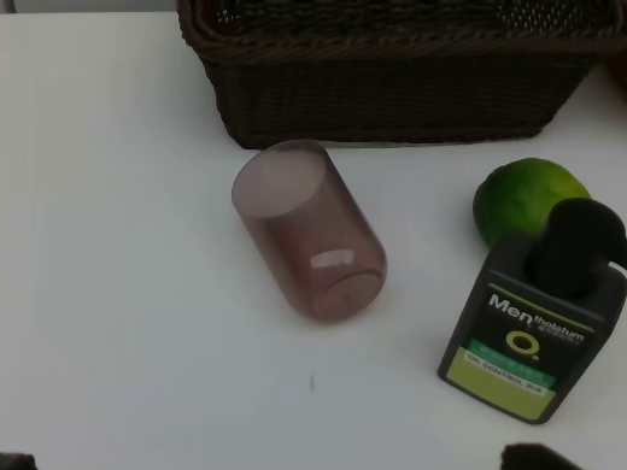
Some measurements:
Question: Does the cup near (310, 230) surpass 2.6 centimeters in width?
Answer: Yes

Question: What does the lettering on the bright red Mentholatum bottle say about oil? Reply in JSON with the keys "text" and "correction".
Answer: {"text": "OIL CONTROL", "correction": "The bottle is black or dark grey, not bright red."}

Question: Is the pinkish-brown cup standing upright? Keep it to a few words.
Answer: No, it's on its side.

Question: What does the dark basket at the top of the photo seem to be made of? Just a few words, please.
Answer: Woven wicker or rattan-like material

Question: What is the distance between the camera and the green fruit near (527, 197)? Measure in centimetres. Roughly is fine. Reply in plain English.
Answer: Looks like 44 centimeters.

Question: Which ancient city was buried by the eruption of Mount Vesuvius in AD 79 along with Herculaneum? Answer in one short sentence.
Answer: Pompeii was buried along with Herculaneum.

